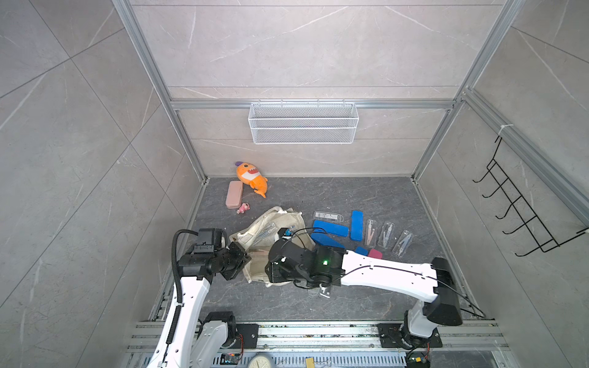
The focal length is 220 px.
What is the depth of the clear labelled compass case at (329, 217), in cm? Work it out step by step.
Physical span ≈ 13.9 cm
Opposite edges: (314, 217), (344, 217)
Span in pixels = 344 - 314 = 30 px
Distance from the camera = focal length × physical span / span in pixels = 220 × 13.9 / 30 = 101.9 cm
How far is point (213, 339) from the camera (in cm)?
57.0
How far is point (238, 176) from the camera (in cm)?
113.6
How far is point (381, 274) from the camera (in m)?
0.452
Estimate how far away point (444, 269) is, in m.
0.436
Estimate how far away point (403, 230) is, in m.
1.013
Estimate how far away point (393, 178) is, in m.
1.227
